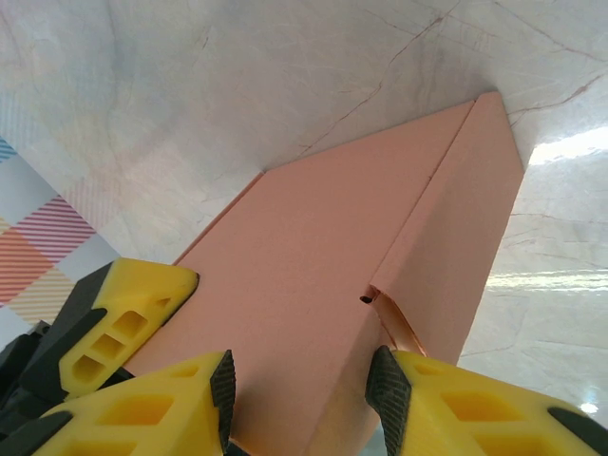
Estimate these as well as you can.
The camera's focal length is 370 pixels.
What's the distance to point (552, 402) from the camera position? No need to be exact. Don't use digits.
Sixty-three millimetres
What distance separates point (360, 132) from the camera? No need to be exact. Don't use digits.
One hundred eighty-eight millimetres
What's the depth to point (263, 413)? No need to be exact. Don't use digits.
Eighty-eight millimetres
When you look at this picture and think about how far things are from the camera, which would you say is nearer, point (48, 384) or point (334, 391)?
Point (334, 391)
